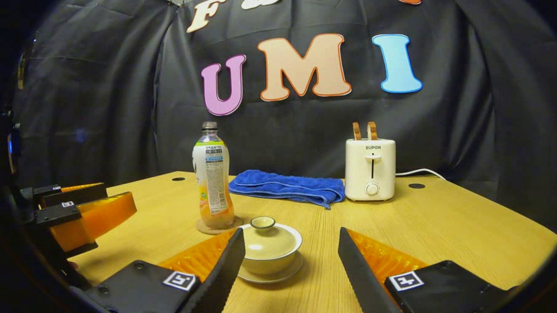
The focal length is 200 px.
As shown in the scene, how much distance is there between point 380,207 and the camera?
0.39m

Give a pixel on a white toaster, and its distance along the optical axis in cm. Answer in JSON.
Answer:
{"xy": [369, 168], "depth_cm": 41.9}

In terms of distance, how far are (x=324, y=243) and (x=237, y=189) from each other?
340 mm

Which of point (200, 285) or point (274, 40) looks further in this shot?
point (274, 40)

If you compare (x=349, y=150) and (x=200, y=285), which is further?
(x=349, y=150)

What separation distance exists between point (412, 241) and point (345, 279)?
137 millimetres

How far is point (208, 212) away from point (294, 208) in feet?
0.66

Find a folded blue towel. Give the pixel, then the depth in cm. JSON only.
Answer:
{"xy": [287, 187], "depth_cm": 51.6}

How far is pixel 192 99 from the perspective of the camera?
0.92m

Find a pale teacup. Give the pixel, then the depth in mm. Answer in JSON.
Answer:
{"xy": [269, 246], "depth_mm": 193}

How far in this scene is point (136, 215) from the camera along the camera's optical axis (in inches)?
14.01

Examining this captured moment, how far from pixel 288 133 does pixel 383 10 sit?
33.71 inches

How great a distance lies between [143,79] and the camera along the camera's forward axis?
0.93m

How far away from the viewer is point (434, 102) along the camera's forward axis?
1.739 feet

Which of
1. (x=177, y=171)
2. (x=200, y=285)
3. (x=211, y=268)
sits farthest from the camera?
(x=177, y=171)

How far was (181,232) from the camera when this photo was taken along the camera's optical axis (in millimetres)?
309

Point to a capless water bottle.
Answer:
(211, 183)

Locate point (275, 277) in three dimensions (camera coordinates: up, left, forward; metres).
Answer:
(-0.156, 0.008, 0.188)

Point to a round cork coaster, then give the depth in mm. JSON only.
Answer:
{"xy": [205, 229], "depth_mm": 324}

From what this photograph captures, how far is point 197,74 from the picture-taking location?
919mm

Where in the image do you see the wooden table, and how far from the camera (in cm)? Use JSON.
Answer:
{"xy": [455, 227], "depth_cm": 22.1}

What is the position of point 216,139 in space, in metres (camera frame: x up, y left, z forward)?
(0.032, 0.106, 0.324)

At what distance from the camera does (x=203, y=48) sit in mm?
915
